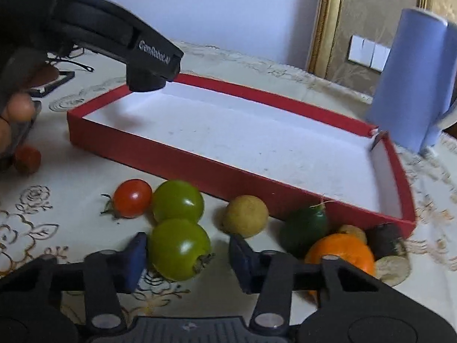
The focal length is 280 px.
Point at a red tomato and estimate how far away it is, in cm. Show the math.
Pixel: (132, 198)
Edge pixels: (122, 218), (140, 179)
Size in pixels = √((140 − 122)² + (218 − 179)²) = 43 px
True size ≈ 2.9 cm
Depth = focal length × true size / size in pixels = 280 × 2.9 / 43 = 18.9 cm
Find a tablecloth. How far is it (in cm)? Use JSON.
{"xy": [6, 223], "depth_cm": 17.0}
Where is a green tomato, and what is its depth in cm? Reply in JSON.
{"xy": [179, 249], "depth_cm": 14.0}
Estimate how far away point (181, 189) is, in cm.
17.1
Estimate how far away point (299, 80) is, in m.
0.568
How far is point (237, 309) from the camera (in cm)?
13.9
